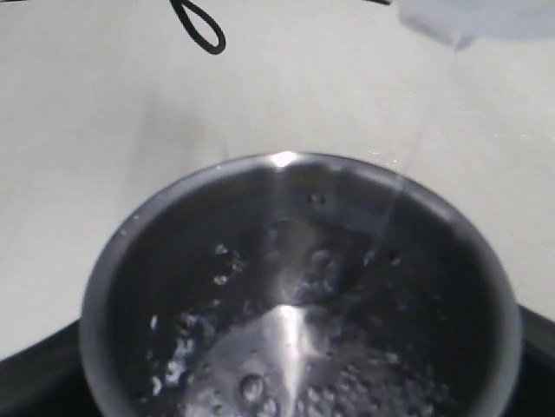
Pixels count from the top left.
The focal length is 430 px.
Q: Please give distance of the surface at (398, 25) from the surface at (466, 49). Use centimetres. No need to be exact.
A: 7 centimetres.
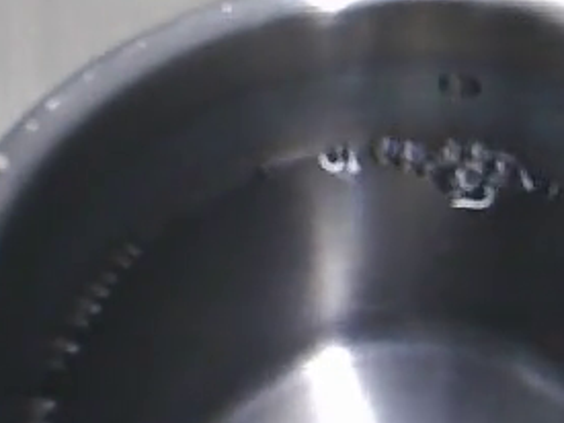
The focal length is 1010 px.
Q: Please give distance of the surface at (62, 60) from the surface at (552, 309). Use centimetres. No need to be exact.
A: 23 centimetres.
